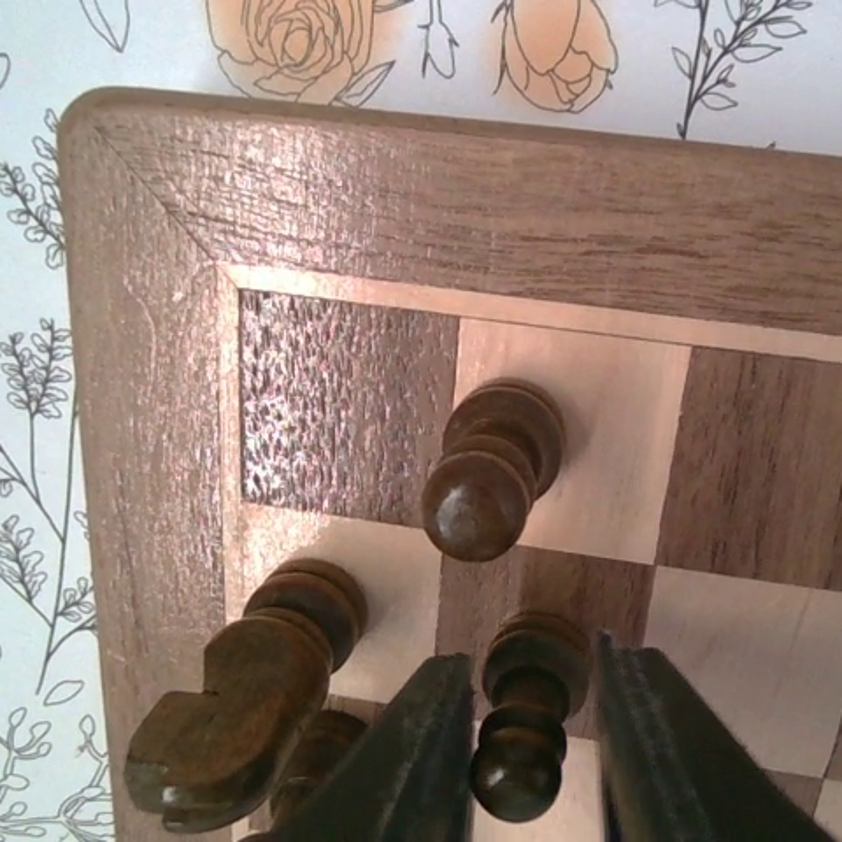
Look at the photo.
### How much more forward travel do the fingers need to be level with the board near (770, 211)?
about 1.9 cm

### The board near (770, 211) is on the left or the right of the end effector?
right

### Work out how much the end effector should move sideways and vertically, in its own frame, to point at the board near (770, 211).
right: 2.5 cm and up: 5.7 cm

